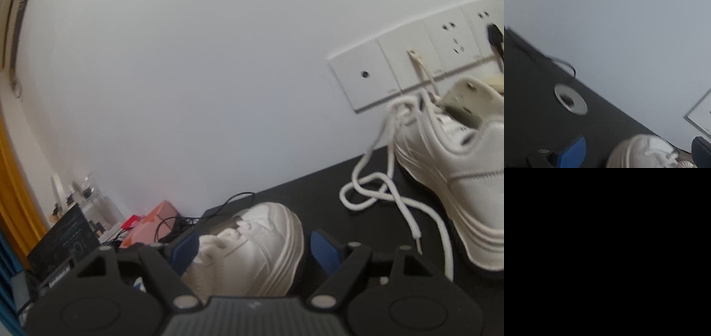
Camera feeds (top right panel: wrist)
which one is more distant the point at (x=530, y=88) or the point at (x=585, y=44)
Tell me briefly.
I'd go with the point at (x=585, y=44).
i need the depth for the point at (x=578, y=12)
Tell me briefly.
The point at (x=578, y=12) sits about 39.1 centimetres away.
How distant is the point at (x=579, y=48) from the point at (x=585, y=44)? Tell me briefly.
Roughly 1.3 centimetres.
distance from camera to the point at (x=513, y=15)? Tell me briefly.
Looks like 38.7 centimetres.
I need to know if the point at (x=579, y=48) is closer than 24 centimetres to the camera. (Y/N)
N
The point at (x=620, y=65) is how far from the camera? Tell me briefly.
Roughly 43.0 centimetres from the viewpoint.
